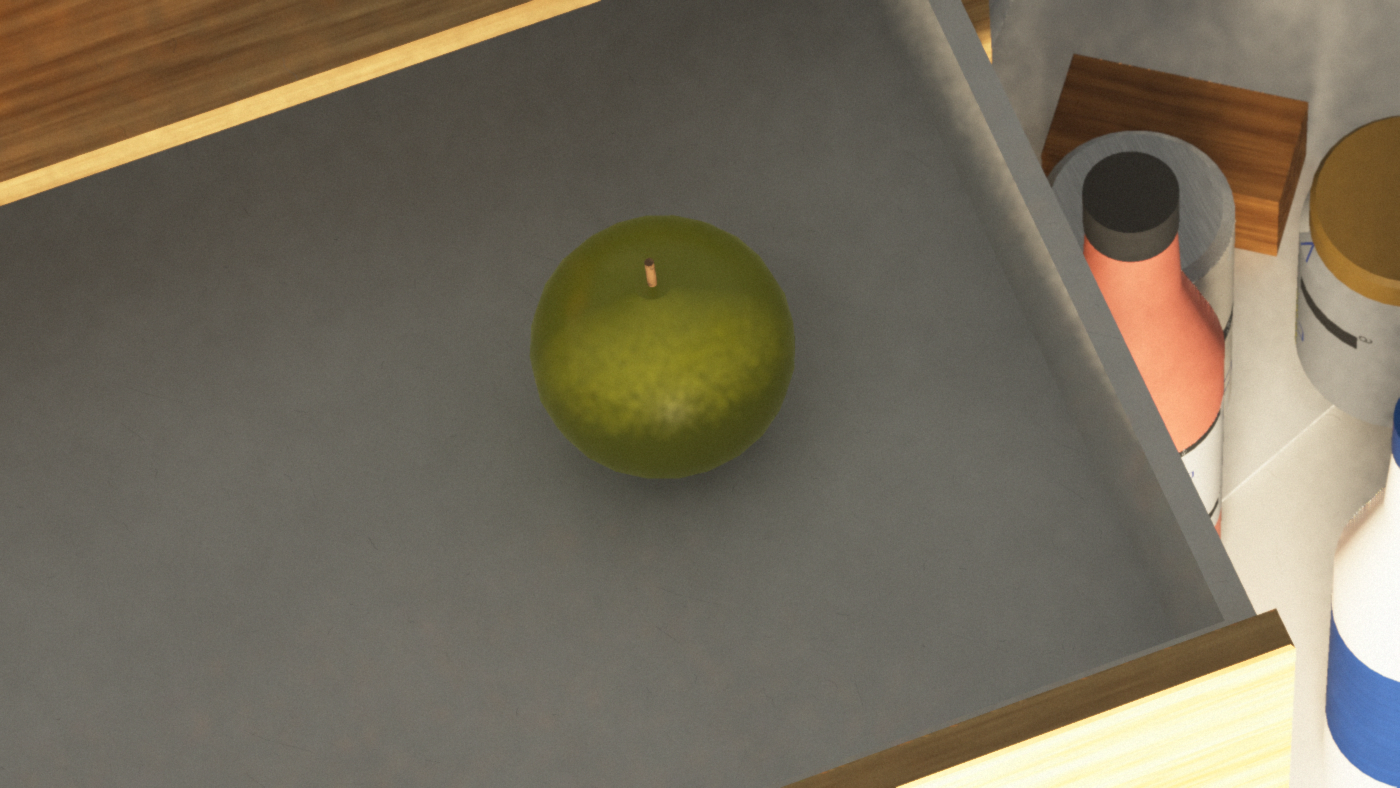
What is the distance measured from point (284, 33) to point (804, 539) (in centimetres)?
19.1

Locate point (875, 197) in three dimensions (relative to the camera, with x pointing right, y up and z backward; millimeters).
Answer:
(48, 54, -1413)

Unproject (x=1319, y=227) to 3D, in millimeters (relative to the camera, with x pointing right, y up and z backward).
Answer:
(209, 56, -1735)

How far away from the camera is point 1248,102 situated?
72.12 inches

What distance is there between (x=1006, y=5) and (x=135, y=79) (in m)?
0.62

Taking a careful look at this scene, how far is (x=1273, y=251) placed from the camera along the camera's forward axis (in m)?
1.84

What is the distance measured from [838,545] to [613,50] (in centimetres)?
17.3

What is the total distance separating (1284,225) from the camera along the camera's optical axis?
184.2cm

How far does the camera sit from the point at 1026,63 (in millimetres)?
1891

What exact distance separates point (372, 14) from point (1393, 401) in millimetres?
550

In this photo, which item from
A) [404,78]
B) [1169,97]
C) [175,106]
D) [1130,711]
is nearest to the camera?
[1130,711]

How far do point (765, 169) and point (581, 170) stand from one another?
5.1 cm

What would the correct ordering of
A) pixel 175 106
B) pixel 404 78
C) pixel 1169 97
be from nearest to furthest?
1. pixel 175 106
2. pixel 404 78
3. pixel 1169 97

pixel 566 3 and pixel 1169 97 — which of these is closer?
pixel 566 3

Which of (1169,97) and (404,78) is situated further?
(1169,97)

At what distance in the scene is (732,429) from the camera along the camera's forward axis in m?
1.33

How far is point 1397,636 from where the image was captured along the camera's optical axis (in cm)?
160.3

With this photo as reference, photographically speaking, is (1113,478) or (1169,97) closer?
(1113,478)

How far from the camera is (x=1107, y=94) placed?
1.84 metres

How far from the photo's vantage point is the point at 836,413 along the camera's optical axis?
137.9 centimetres

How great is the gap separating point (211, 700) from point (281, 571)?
4.1 centimetres

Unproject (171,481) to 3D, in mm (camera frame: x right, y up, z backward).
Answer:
(-142, -24, -1384)

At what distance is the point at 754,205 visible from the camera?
1.42 m
